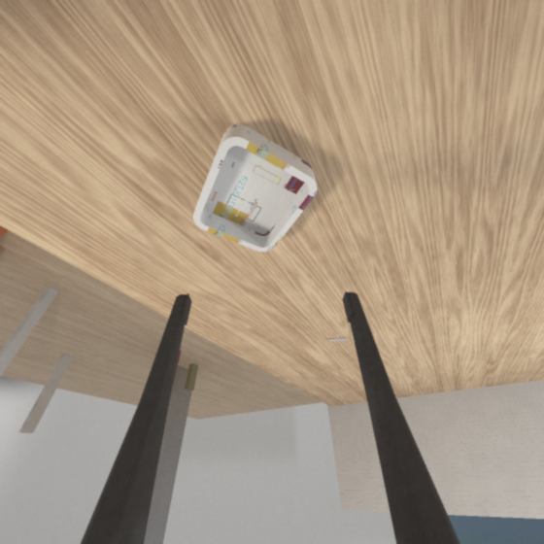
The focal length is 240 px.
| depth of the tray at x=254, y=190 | 22.3 centimetres |
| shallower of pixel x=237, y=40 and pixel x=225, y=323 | pixel x=237, y=40 |
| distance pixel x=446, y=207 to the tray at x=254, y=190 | 19.1 centimetres |
